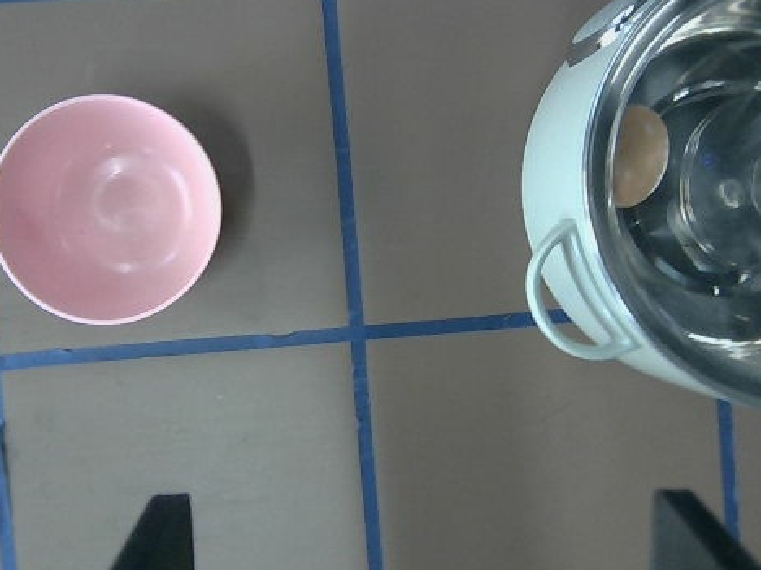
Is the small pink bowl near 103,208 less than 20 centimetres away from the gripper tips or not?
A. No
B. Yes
A
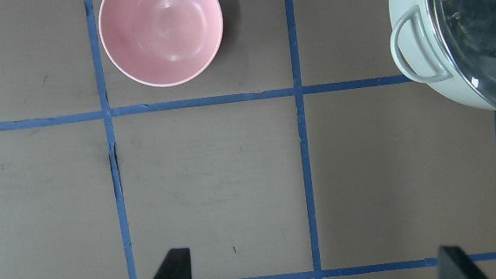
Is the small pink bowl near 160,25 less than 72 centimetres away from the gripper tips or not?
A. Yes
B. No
A
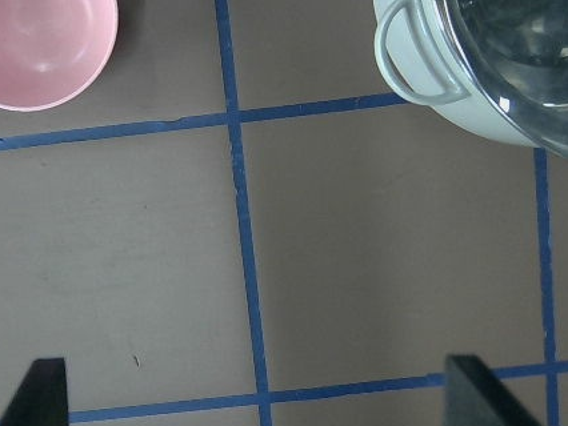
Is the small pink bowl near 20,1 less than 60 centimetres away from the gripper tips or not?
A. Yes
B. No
A
